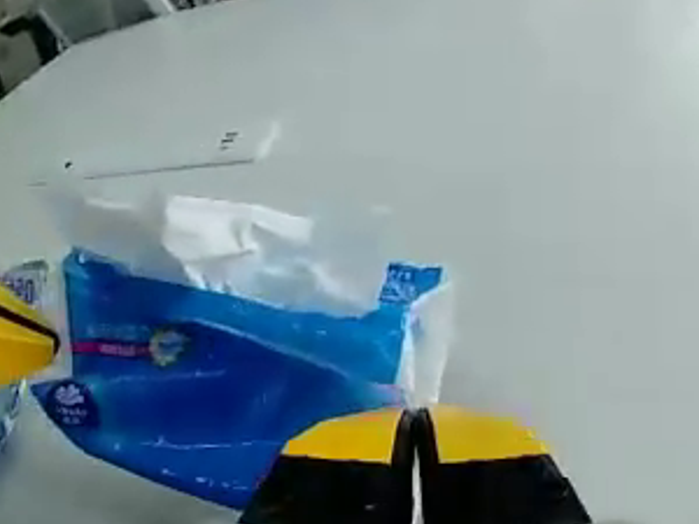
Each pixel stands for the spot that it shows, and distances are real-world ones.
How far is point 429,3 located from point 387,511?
68.0cm

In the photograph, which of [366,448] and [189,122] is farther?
[189,122]

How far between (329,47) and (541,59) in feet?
0.831

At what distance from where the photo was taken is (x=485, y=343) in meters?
0.226

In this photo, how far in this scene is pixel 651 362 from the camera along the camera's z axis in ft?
0.637

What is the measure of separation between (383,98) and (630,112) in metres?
0.213

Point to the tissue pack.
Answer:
(215, 371)

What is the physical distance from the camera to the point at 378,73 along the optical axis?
0.463m

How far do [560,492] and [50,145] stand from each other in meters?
0.638

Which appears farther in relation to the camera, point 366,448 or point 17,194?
point 17,194

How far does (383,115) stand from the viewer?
1.305 ft

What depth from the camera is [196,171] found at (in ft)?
1.297

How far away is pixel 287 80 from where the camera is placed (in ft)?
1.618

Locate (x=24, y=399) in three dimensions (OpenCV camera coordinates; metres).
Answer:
(-0.201, 0.092, 0.250)

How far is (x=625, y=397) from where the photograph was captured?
0.615ft

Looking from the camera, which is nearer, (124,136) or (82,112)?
(124,136)

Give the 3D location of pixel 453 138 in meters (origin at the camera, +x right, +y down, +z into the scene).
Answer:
(0.077, -0.091, 0.353)

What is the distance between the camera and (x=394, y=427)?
108 millimetres
